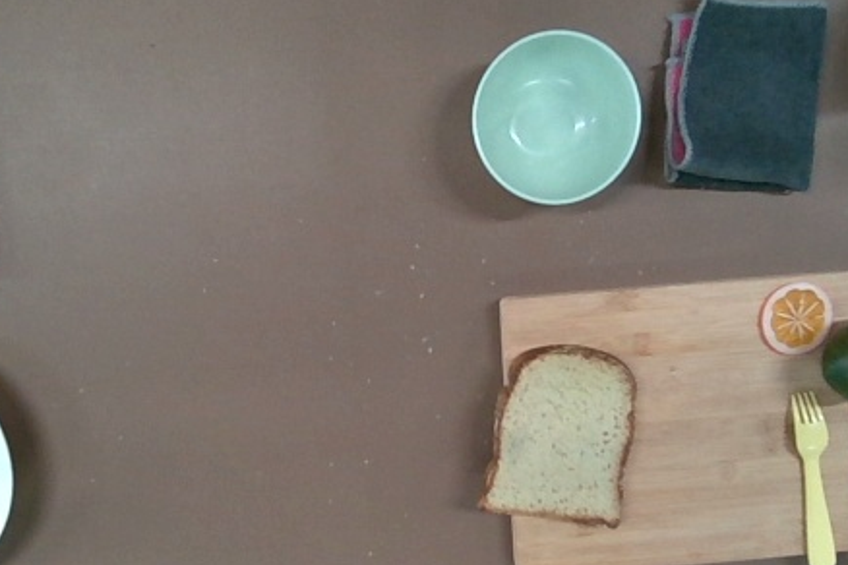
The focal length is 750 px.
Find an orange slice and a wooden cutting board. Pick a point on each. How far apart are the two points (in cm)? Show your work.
Orange slice: pixel (798, 314), depth ~ 58.9 cm
Wooden cutting board: pixel (711, 473), depth ~ 61.6 cm
Difference across the image ~ 14.3 cm
Depth difference = 61.6 - 58.9 = 2.7 cm
Straight-line distance = sqrt(difference across the image**2 + depth difference**2) = sqrt(14.3**2 + 2.7**2) = 14.6 cm
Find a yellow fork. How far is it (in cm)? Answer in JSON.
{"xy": [806, 415], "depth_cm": 59.8}
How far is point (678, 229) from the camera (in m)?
0.60
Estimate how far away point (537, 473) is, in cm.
59.5
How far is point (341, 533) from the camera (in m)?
0.64
